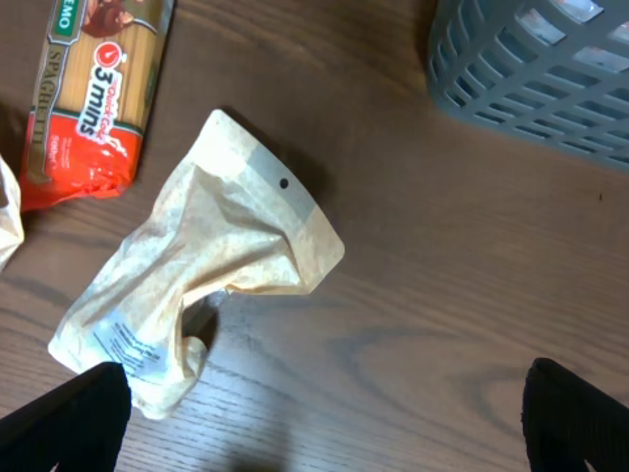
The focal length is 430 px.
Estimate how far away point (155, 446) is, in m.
0.331
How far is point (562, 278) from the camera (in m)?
0.354
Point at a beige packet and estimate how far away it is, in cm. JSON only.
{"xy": [237, 235], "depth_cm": 29.8}
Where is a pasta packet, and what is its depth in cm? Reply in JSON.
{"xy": [106, 33], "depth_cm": 30.3}
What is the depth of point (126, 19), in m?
0.304
